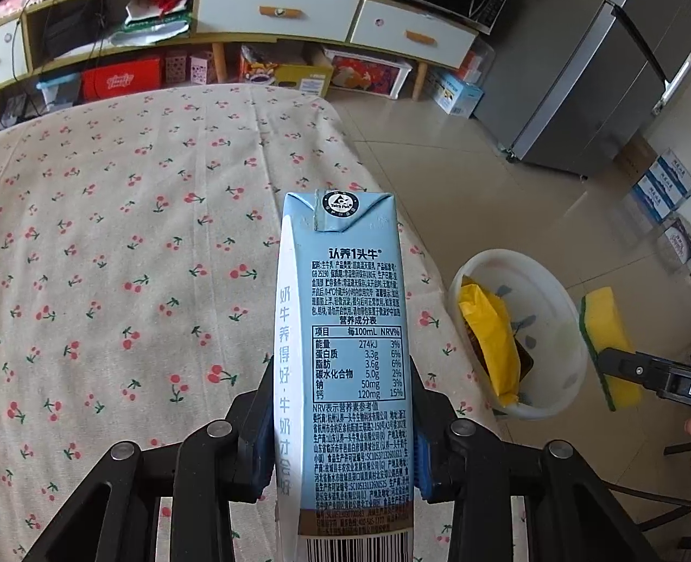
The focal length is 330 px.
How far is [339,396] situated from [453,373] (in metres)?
0.178

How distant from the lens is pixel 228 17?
0.665 meters

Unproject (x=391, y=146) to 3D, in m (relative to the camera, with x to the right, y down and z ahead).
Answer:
(0.140, -0.408, 0.948)

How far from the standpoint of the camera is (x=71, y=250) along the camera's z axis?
18.8cm

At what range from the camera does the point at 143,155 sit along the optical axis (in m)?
0.255

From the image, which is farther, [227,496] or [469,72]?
[469,72]

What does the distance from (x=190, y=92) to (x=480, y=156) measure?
3.537ft

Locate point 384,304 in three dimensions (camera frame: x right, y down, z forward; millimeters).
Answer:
(11, 6, 92)

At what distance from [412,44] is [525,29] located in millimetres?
504

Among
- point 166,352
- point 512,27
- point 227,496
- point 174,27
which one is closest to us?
point 227,496

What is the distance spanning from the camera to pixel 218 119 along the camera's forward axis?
12.05 inches

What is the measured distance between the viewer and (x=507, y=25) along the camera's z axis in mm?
939

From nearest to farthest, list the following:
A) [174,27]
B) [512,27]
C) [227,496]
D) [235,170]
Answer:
[227,496] → [235,170] → [174,27] → [512,27]

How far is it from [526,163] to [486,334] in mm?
1340

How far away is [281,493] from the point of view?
2.89 inches

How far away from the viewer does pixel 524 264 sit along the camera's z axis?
0.350 meters

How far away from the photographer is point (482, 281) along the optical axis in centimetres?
36.8

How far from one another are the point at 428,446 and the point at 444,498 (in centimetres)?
1.4

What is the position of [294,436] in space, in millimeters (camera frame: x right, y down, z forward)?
(-13, 39, 77)

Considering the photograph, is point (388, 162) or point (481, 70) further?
point (481, 70)

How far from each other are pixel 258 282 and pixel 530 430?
0.659 m

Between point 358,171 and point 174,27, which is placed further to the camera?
point 174,27

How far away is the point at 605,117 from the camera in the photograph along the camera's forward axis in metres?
1.024
